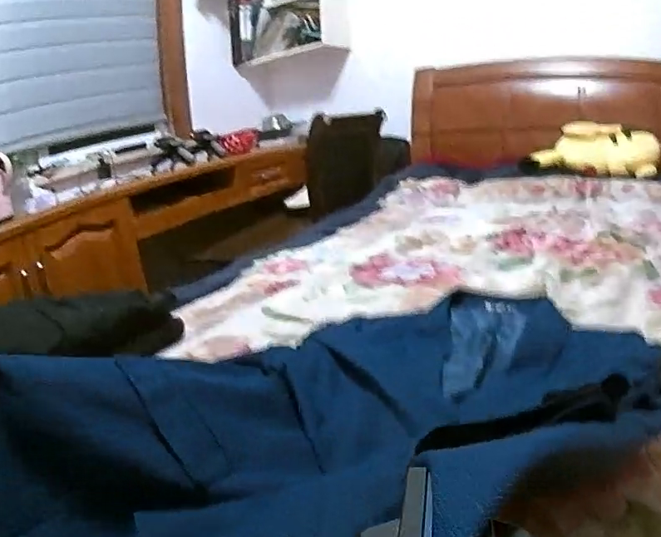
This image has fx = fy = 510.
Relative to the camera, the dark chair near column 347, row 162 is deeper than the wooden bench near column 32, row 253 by 0.6 metres.
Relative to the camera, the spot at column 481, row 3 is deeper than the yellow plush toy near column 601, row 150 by 0.3 metres.
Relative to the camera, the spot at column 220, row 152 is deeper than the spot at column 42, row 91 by 0.4 metres.
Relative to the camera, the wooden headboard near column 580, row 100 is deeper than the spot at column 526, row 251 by 0.7 metres.
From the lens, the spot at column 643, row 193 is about 1.4 metres away.
